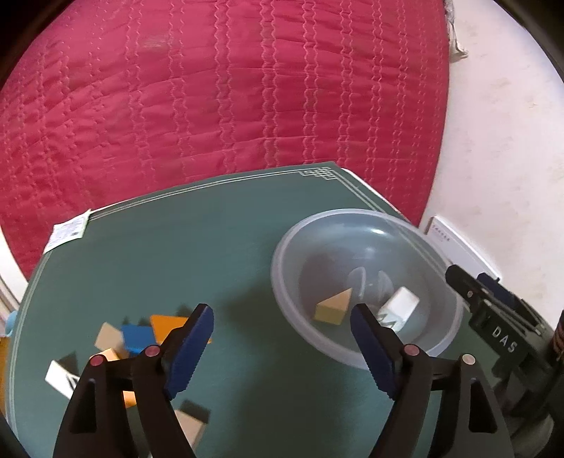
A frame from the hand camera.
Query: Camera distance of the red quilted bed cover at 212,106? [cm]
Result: ~37.4 cm
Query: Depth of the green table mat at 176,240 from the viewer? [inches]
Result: ~11.8 in
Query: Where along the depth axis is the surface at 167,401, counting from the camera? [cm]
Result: ~4.6 cm
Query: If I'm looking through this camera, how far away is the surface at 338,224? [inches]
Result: ~11.5 in
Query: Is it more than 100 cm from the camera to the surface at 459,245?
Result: Nope
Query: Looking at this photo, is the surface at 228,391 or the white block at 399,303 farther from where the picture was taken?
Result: The white block at 399,303
